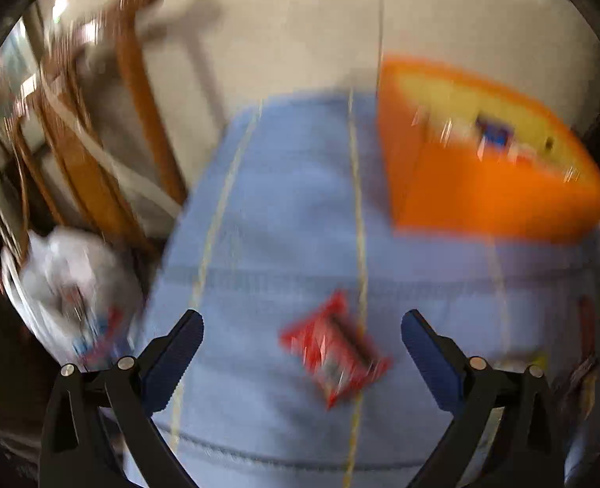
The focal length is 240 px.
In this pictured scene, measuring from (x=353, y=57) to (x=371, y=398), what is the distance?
0.42m

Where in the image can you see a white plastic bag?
[73, 284]

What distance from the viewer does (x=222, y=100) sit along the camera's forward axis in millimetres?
375

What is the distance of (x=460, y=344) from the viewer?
0.524ft

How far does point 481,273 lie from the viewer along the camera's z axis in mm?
187

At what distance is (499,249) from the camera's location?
0.20m

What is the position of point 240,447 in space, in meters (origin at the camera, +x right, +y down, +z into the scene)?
(-0.048, 0.163, 0.139)

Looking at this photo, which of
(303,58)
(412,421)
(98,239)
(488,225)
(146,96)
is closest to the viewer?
(412,421)

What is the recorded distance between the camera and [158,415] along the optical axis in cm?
15.2

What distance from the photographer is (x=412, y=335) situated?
90 millimetres

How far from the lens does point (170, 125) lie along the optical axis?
0.43 metres

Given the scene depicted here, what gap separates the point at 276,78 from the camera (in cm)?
33.1

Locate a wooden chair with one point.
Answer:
[78, 145]

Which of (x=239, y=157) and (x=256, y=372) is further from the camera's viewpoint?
(x=239, y=157)

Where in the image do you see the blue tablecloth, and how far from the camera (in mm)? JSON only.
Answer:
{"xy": [289, 238], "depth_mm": 229}

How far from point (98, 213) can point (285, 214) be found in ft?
1.56

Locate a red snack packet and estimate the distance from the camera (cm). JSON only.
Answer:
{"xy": [335, 357], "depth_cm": 16.3}

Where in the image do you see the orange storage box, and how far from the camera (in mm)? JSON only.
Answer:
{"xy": [490, 175], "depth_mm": 134}

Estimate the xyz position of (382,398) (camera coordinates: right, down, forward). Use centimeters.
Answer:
(6.3, 11.9, 15.0)

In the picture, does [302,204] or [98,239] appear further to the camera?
[98,239]

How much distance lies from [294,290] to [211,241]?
0.10 m

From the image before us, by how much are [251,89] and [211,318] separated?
37.0cm
